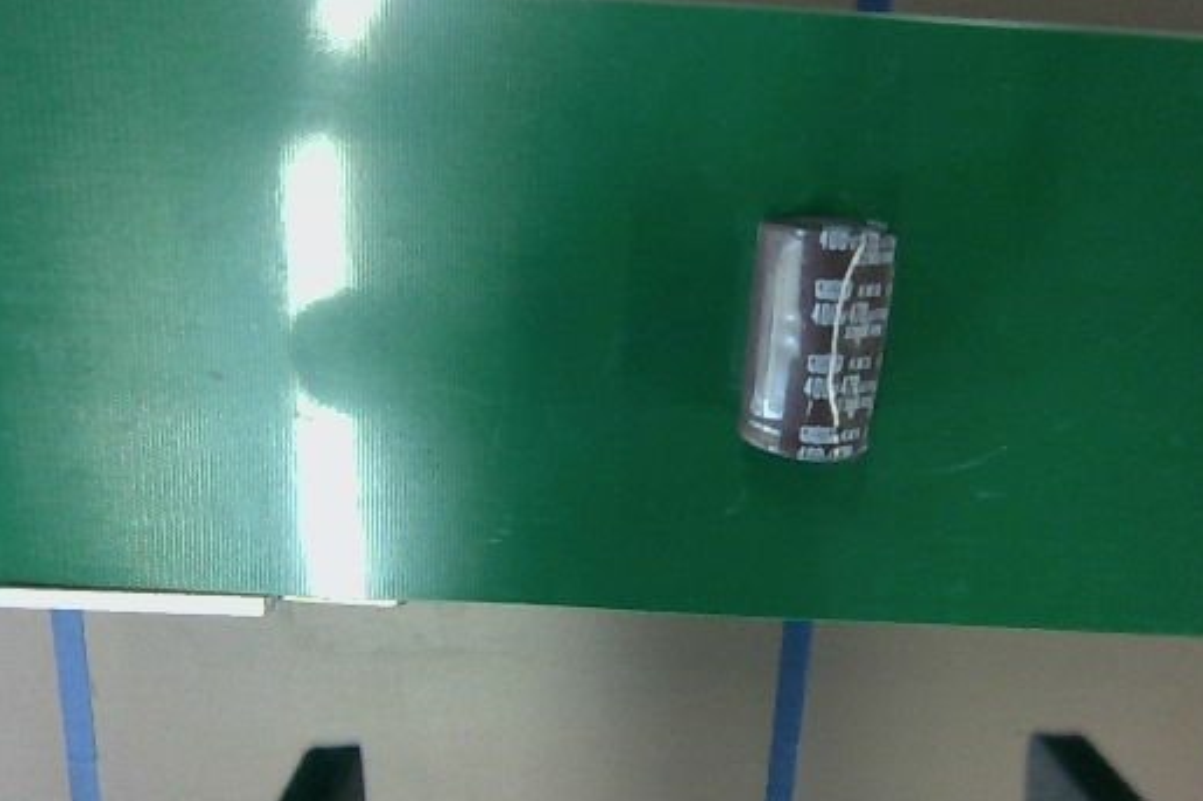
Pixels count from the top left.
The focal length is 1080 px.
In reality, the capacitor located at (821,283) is 31 millimetres wide.
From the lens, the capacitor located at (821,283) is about 240 millimetres away.
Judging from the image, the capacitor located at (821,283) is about 56 millimetres long.
